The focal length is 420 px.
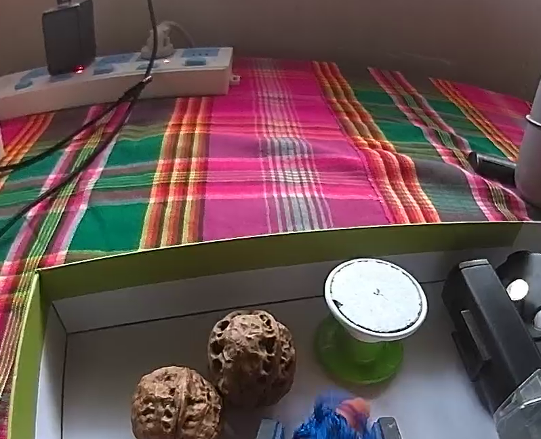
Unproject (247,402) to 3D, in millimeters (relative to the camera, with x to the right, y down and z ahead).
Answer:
(-8, 53, 115)

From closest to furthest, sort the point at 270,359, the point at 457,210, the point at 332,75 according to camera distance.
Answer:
the point at 270,359 → the point at 457,210 → the point at 332,75

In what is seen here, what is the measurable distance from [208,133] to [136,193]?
0.265 feet

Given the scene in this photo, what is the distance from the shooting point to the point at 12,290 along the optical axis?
168 mm

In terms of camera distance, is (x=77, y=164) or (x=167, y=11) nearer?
(x=77, y=164)

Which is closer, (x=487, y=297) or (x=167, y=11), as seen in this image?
(x=487, y=297)

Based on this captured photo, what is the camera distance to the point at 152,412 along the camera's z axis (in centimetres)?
10.3

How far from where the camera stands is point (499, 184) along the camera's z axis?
267mm

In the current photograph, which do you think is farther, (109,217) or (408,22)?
(408,22)

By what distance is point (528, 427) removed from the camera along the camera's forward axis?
0.121m

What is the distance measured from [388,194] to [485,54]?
0.411m

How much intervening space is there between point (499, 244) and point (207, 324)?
13.4 centimetres

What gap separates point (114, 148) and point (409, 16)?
40.0 cm

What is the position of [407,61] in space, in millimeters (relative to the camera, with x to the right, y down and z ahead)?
(169, -217, 507)

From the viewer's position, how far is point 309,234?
0.487 ft

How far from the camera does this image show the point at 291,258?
0.497 ft

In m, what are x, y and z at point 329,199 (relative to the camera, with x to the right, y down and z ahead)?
(0.032, -0.011, 0.227)

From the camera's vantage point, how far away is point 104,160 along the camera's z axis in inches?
10.10

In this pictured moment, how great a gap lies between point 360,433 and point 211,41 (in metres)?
0.475

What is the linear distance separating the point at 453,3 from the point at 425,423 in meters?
0.528

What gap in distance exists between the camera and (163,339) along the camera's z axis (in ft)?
0.486

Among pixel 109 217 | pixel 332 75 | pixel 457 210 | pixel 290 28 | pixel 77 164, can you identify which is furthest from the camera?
pixel 290 28

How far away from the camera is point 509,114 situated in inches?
16.21
